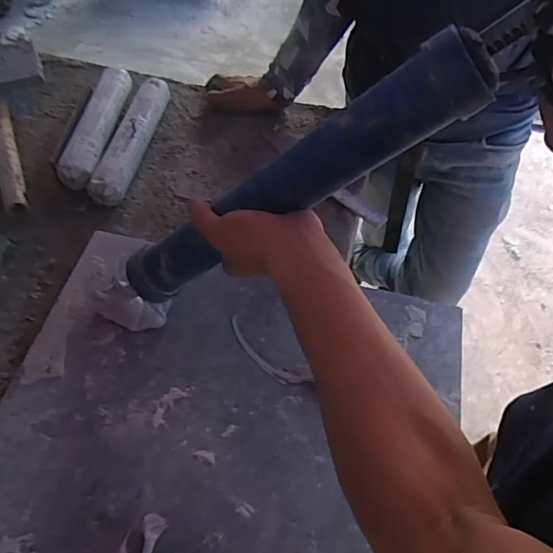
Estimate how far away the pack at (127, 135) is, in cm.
75.2
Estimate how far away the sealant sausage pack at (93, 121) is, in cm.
76.7
